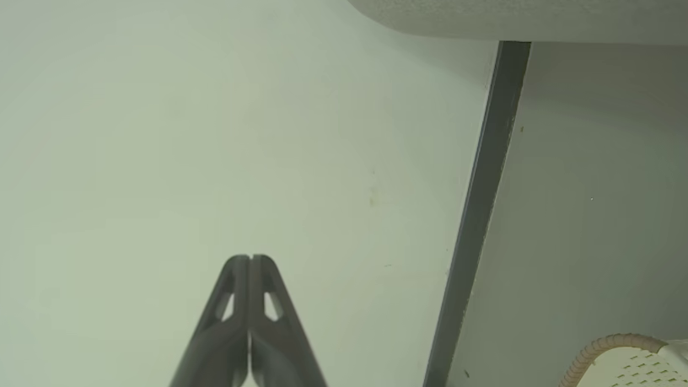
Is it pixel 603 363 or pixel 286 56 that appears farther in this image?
pixel 286 56

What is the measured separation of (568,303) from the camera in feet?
1.998

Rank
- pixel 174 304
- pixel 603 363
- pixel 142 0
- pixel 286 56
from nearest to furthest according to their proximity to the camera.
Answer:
pixel 603 363 → pixel 142 0 → pixel 286 56 → pixel 174 304

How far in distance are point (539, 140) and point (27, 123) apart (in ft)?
2.253

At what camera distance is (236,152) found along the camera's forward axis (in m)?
0.564

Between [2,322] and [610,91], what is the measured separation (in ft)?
2.886

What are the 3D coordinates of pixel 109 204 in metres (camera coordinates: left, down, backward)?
(0.324, 0.011, -0.528)

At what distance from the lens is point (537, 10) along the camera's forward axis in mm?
261

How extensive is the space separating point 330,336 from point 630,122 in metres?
0.523

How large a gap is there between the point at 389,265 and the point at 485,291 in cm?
18.3

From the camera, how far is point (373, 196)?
661 millimetres

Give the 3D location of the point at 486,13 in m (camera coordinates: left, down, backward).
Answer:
(-0.086, -0.110, -0.294)

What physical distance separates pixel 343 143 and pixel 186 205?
24.1cm

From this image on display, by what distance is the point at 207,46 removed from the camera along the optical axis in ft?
1.663

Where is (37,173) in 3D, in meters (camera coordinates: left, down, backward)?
(0.397, -0.032, -0.482)

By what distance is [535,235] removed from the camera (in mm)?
663

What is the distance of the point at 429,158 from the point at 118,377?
636 millimetres

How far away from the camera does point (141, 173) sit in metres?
0.529

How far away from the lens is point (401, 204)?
2.238ft

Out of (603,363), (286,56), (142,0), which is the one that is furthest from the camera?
(286,56)

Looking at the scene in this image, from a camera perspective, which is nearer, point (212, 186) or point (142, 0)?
point (142, 0)

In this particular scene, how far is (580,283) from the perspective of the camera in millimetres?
593

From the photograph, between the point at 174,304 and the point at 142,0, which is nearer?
the point at 142,0
